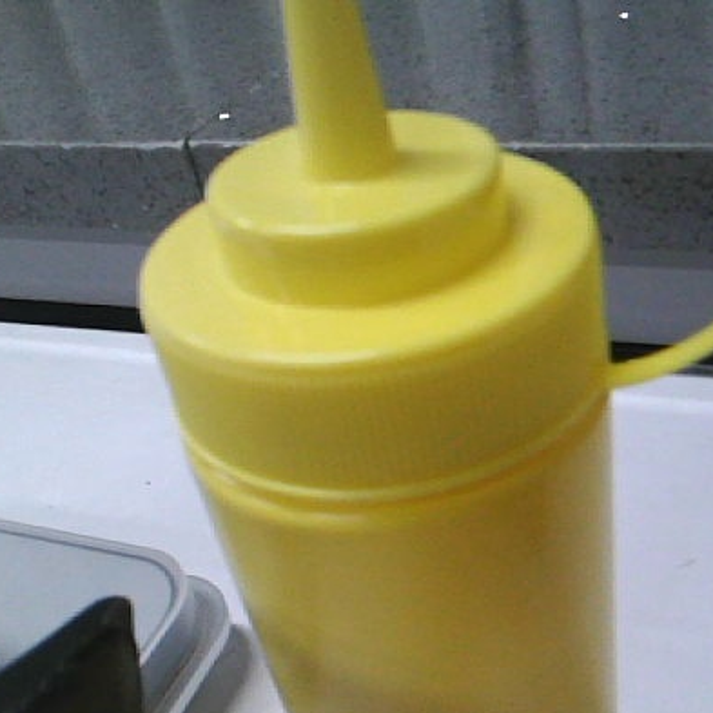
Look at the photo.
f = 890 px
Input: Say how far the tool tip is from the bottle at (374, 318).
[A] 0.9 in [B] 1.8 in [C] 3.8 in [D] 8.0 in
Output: B
